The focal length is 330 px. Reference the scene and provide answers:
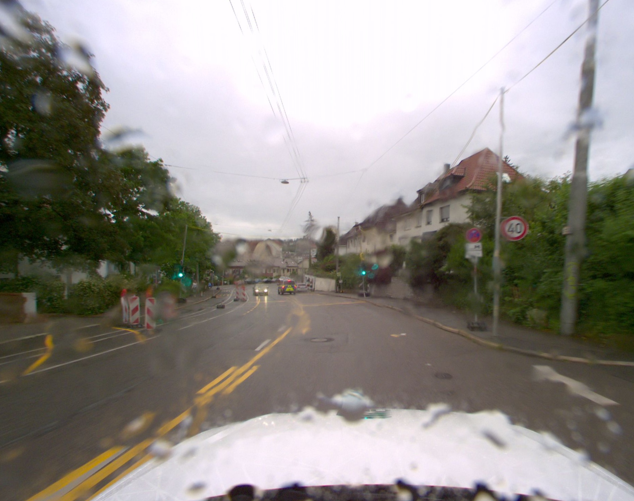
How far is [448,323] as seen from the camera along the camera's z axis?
1011 centimetres

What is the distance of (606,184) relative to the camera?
753 centimetres

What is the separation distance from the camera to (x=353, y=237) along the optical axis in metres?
61.9

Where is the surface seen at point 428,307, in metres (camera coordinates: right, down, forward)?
(5.90, 2.93, 16.57)

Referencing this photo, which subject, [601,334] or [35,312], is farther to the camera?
[35,312]

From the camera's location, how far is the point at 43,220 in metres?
19.3

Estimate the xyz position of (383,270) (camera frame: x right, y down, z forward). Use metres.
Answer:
(5.89, 1.76, 28.09)

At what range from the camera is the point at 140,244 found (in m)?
23.4

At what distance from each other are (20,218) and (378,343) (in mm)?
18966

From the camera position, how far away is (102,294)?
60.3 ft

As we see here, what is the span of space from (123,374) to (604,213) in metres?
11.0

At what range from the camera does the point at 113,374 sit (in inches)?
240

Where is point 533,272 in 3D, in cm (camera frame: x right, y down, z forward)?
(826, 81, 1160)

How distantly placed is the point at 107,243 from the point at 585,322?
73.1 feet

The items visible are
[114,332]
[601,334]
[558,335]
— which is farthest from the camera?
[114,332]

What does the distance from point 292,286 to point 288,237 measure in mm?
16752

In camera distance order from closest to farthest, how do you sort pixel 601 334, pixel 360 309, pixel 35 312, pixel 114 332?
pixel 601 334 → pixel 114 332 → pixel 35 312 → pixel 360 309

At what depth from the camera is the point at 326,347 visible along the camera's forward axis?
7.86 metres

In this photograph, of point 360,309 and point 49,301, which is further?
point 49,301

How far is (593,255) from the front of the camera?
22.0 ft

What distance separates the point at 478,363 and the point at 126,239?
901 inches

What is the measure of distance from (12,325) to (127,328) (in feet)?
14.0
